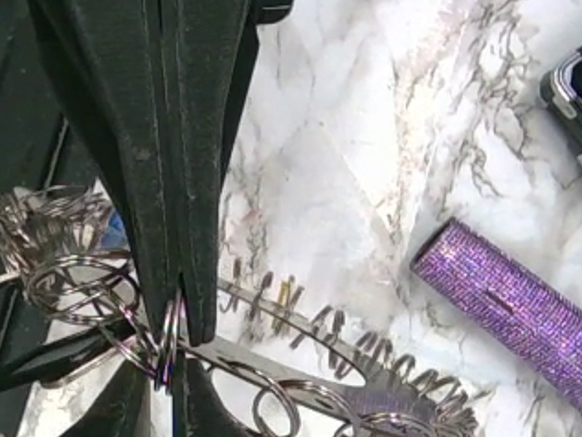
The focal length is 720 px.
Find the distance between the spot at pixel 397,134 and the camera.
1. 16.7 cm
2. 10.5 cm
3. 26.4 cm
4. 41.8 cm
4
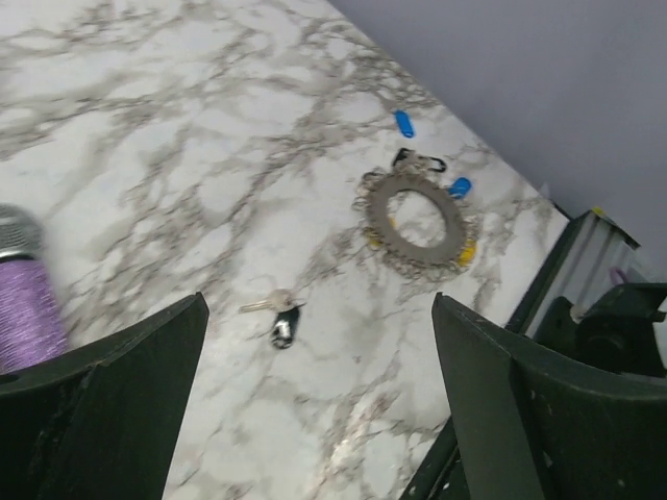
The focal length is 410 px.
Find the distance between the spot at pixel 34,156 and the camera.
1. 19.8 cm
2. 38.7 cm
2
